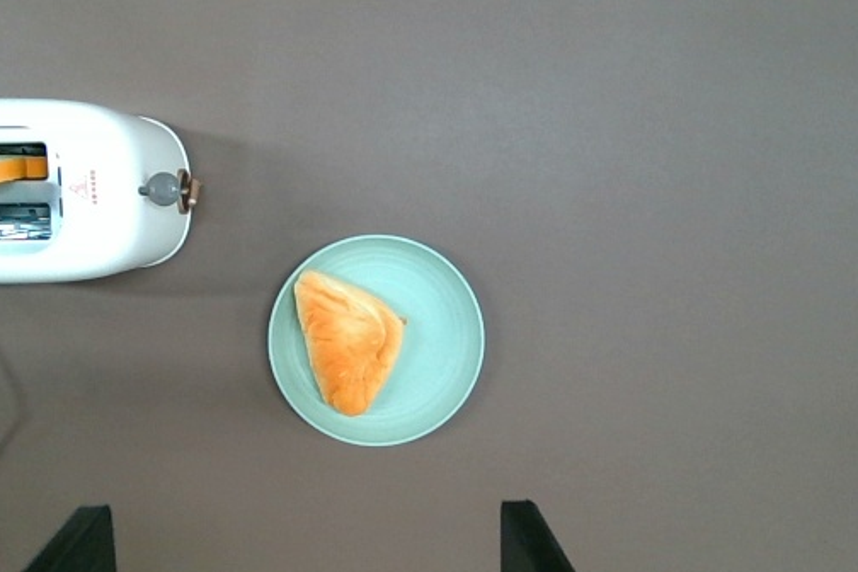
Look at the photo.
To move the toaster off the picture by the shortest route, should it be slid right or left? left
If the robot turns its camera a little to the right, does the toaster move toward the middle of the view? no
